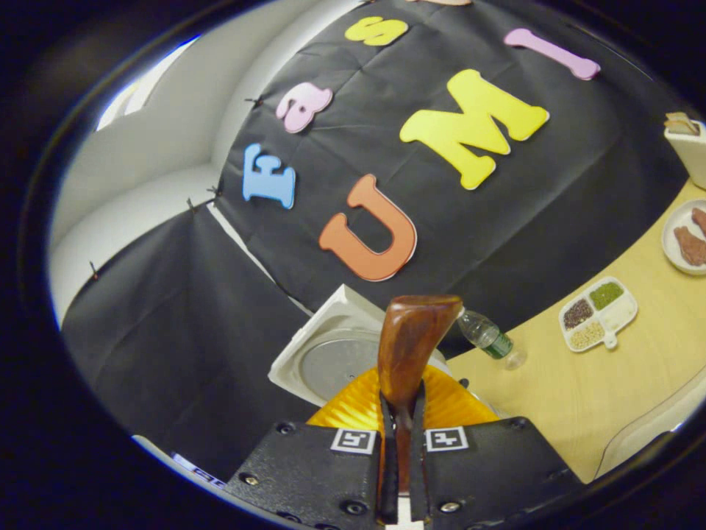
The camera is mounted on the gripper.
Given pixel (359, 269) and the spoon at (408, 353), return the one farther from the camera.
Pixel (359, 269) is the farther one.

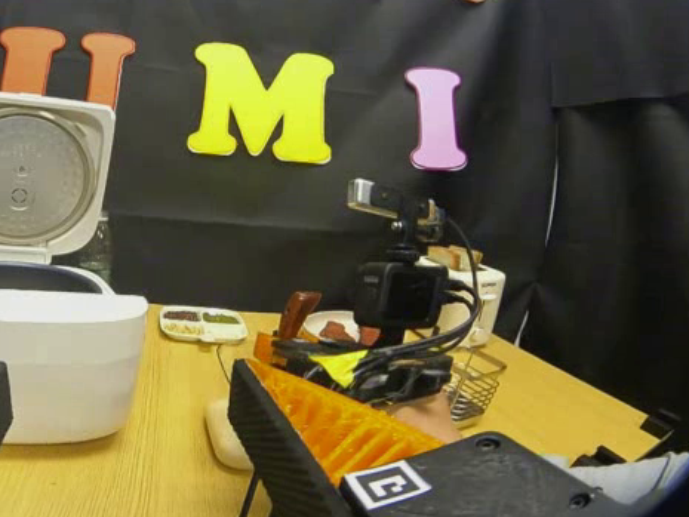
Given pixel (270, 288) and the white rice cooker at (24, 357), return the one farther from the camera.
Pixel (270, 288) is the farther one.

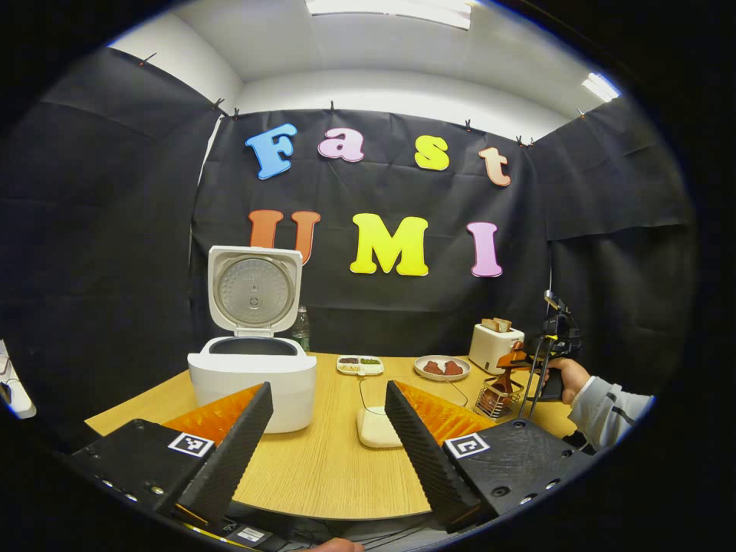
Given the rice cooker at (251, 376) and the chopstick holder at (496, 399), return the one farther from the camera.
The chopstick holder is the farther one.

